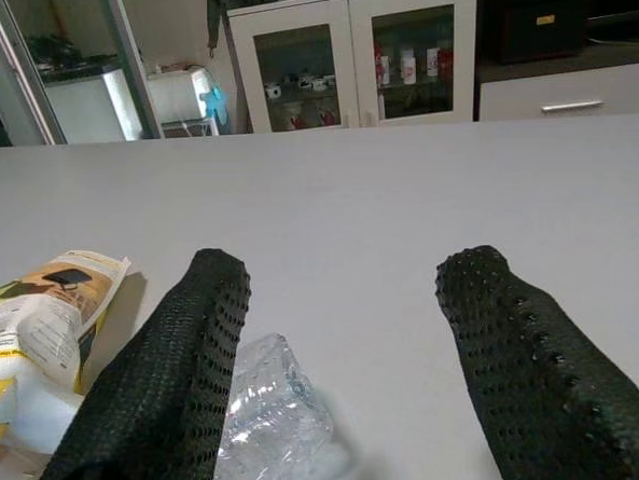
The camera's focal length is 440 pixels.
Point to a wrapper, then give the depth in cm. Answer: column 36, row 314, 22 cm
